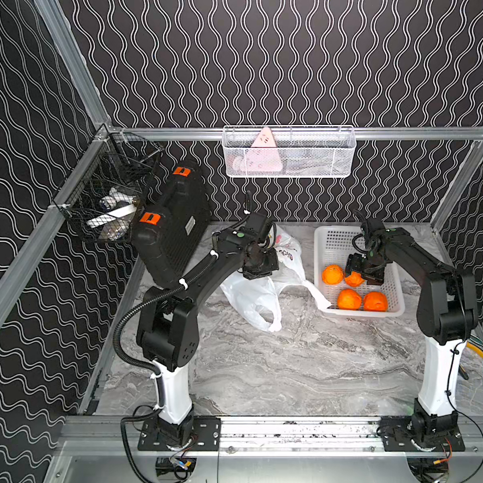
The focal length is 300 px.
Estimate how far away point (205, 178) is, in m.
1.115
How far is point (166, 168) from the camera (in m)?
1.080
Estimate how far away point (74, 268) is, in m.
0.806
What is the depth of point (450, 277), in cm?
59.3
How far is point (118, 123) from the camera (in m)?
0.943
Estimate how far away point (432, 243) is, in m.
1.175
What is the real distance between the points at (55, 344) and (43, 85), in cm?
62.7
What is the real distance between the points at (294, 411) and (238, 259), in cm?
45.7
